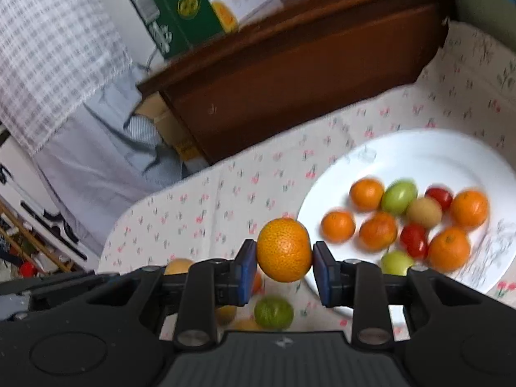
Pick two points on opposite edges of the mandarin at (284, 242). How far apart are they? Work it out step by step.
Real size: about 3.1 cm
Endpoints: (284, 217), (284, 282)
Apparent size = 282 - 217 = 65 px
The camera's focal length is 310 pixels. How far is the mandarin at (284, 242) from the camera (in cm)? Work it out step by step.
Distance from the camera = focal length * real size / apparent size = 310 * 3.1 / 65 = 14.8 cm
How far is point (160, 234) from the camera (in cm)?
39.6
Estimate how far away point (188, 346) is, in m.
0.054
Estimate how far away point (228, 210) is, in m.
0.368
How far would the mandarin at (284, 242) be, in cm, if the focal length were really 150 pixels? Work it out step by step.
Distance from the camera = focal length * real size / apparent size = 150 * 3.1 / 65 = 7.2 cm
